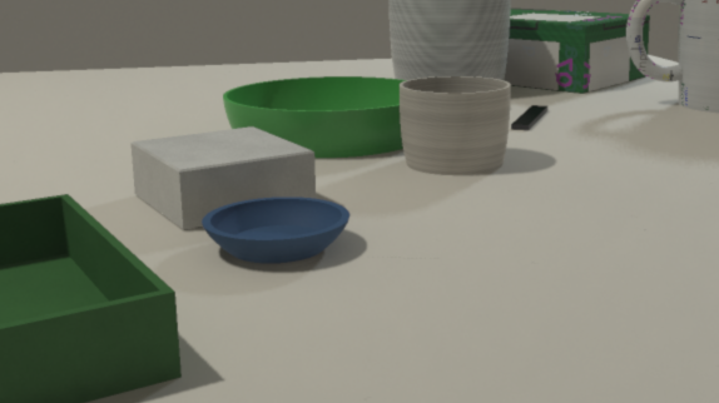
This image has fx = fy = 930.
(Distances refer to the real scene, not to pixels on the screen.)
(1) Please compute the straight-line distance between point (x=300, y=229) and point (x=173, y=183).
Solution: 5 centimeters
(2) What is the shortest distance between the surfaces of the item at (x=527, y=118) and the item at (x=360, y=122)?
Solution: 5 centimeters
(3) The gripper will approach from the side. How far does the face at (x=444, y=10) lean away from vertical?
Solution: 1°
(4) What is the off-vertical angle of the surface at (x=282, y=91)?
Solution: 11°
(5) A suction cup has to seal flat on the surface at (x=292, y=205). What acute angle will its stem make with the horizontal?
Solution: 32°
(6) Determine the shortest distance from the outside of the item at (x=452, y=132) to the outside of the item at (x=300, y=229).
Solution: 9 centimeters
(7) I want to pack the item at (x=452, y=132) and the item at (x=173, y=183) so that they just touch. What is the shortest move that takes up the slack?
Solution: 6 centimeters
